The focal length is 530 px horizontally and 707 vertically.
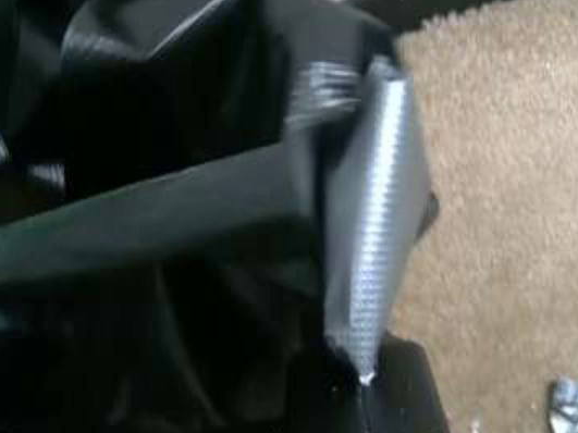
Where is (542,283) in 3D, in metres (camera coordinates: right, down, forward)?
(0.212, 0.042, 0.432)

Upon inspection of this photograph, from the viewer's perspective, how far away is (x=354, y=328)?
11.3 centimetres

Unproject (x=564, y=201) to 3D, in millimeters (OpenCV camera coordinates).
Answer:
(244, -10, 461)

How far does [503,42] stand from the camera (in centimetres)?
57.3

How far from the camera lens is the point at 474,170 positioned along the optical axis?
1.659 ft

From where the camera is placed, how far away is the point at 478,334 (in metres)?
0.426

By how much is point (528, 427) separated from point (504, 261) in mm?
113

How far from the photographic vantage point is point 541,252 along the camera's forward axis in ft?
1.459

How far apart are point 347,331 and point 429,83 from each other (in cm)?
49.8

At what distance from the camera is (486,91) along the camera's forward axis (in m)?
0.548

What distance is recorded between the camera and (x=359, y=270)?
113 millimetres

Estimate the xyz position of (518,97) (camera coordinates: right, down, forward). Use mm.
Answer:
(231, -89, 532)

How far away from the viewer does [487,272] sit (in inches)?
17.74

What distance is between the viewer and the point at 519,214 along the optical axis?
46.8cm
